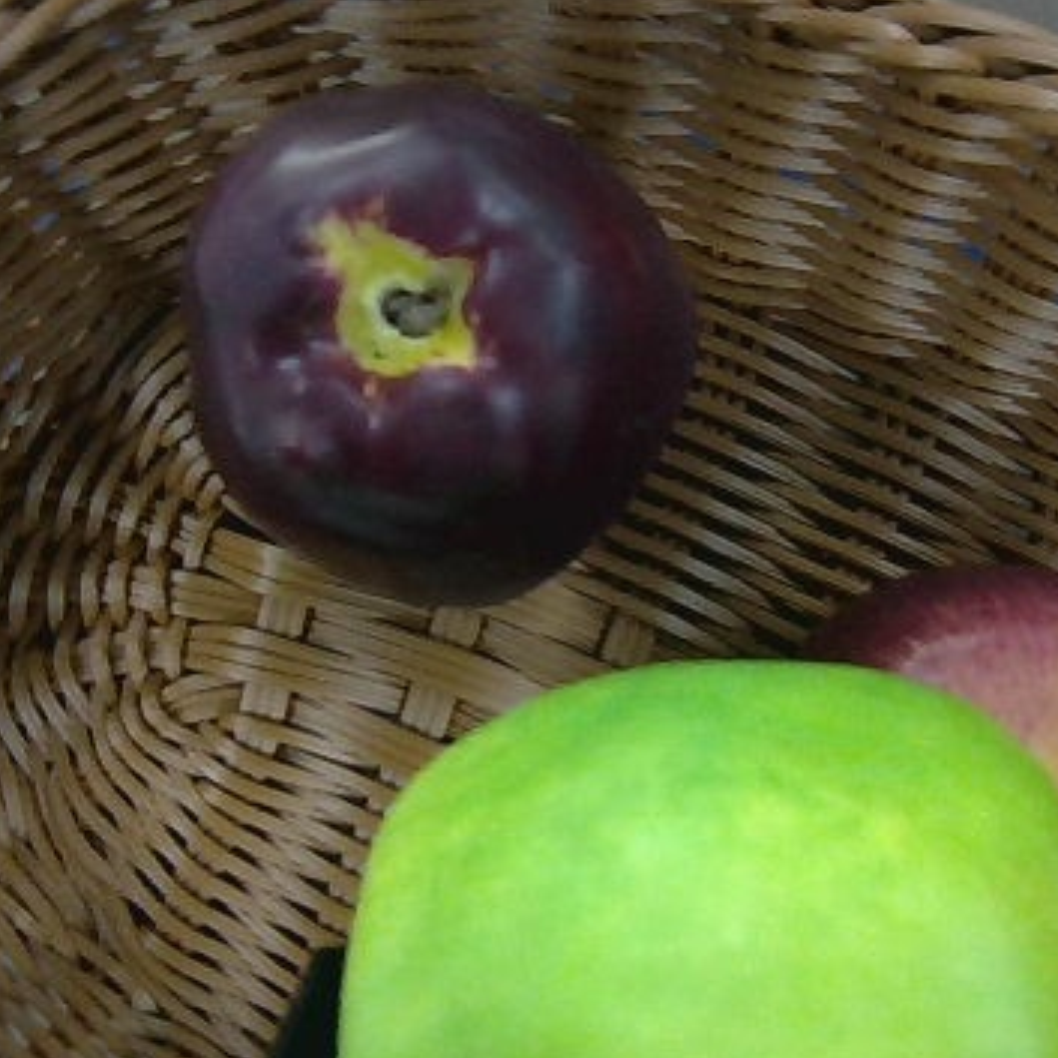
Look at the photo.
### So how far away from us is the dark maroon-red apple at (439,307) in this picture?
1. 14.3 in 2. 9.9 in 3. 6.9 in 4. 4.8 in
3.

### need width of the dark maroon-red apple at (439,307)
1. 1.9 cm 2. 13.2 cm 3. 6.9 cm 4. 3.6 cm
3.

